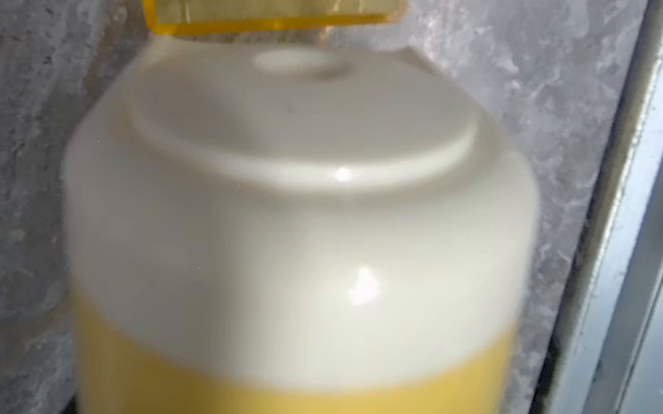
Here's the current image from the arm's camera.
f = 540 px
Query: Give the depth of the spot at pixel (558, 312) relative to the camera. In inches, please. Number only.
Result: 6.3
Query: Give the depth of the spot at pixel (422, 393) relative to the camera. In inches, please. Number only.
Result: 2.4
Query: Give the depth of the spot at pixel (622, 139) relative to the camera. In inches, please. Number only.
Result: 5.4
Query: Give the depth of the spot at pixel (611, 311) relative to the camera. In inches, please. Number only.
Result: 6.3
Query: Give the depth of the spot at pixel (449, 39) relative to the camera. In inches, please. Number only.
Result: 4.8
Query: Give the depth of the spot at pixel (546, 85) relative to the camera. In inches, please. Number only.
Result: 5.1
